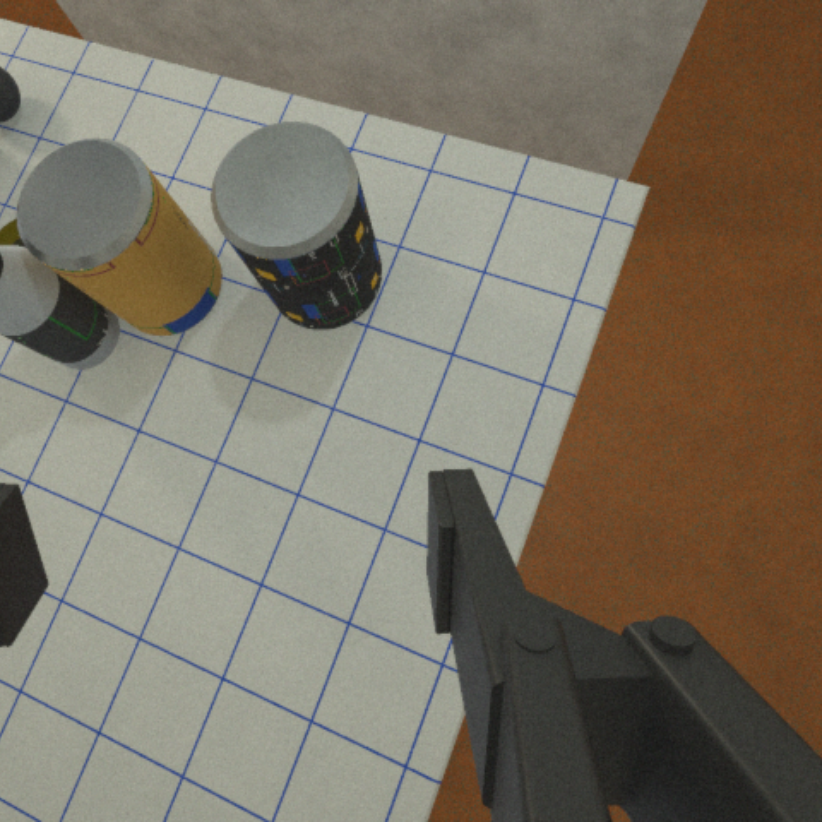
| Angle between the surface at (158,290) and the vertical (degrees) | 0 degrees |
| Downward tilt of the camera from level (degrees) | 77 degrees |
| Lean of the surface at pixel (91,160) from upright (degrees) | 90 degrees |
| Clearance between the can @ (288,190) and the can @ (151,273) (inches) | 1.2 inches |
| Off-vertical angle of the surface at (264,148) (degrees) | 90 degrees |
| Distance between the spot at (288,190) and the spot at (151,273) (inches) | 3.7 inches |
